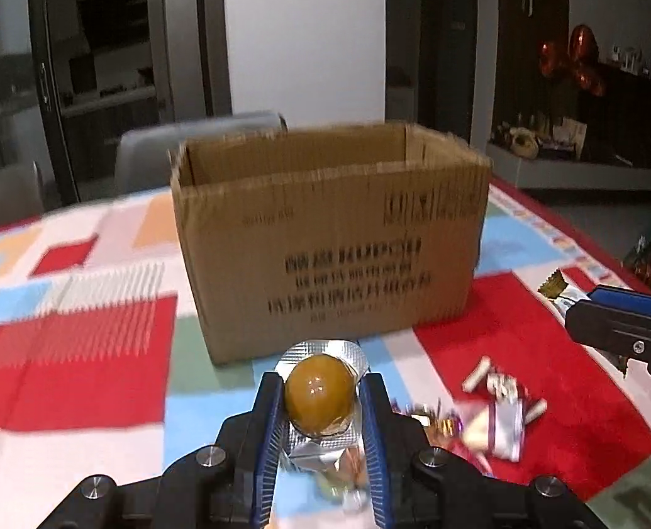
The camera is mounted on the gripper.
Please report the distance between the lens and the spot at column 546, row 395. 10.4 inches
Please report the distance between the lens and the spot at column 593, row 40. 77.7 inches
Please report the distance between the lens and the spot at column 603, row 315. 4.8 inches
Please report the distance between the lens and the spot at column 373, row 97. 56.3 inches
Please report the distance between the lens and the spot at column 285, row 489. 8.4 inches
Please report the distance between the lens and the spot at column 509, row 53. 83.5 inches
